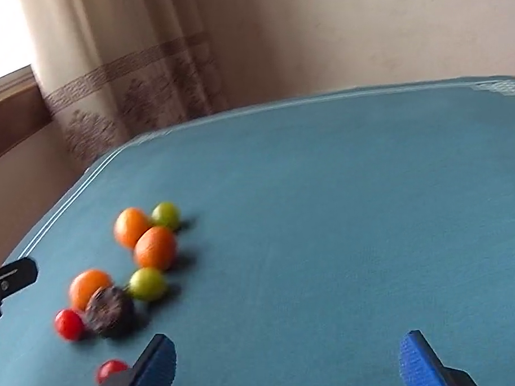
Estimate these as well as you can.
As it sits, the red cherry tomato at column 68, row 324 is 2.7 centimetres tall.
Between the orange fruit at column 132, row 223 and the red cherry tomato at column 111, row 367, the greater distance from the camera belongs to the orange fruit.
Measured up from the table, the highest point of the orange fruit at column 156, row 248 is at 3.4 centimetres.
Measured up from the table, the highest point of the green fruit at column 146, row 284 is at 2.5 centimetres.
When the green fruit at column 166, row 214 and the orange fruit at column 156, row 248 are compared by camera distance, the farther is the green fruit.
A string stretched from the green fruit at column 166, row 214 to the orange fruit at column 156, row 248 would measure 6.2 centimetres.
